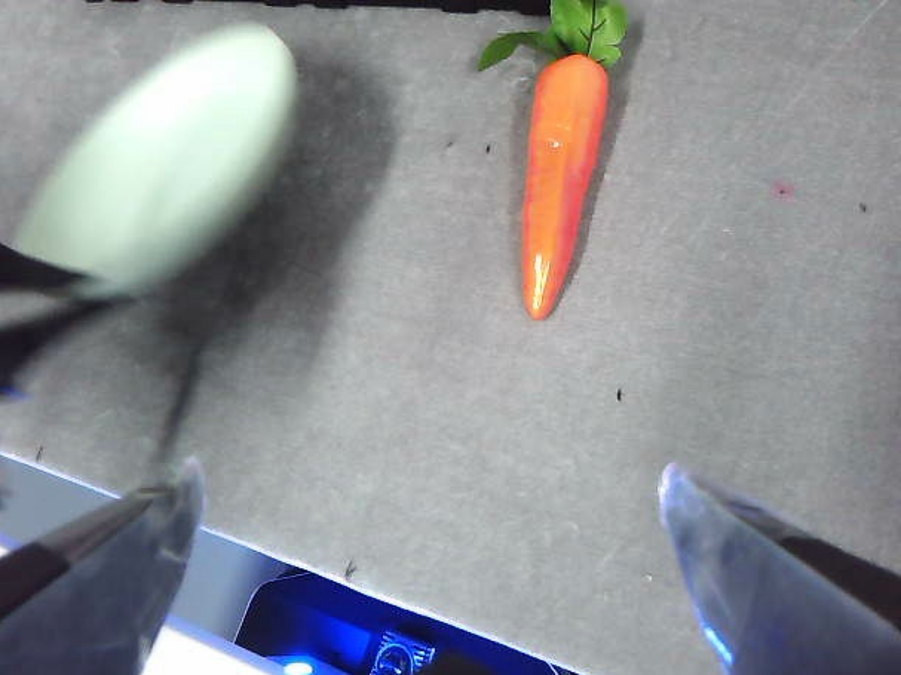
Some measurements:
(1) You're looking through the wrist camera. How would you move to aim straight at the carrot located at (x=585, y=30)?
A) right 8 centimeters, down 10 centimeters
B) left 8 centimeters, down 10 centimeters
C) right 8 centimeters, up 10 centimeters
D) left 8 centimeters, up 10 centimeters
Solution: C) right 8 centimeters, up 10 centimeters
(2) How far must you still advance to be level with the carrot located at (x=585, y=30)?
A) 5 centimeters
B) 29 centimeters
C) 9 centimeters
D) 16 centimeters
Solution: B) 29 centimeters
